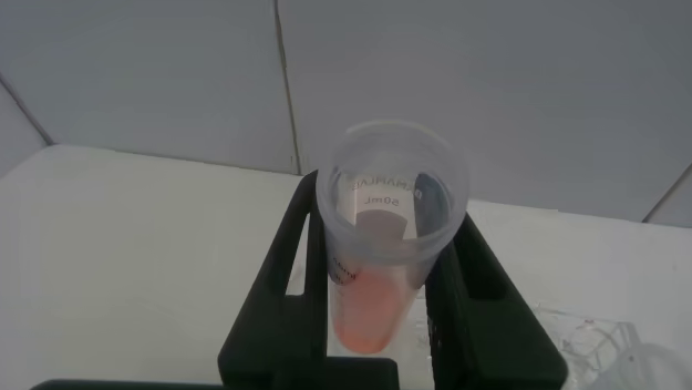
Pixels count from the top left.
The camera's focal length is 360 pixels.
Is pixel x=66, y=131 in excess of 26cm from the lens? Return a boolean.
true
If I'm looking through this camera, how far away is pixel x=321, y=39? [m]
The camera is 0.339m from pixel x=321, y=39.
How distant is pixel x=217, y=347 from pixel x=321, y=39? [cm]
About 29.8cm, straight-line.
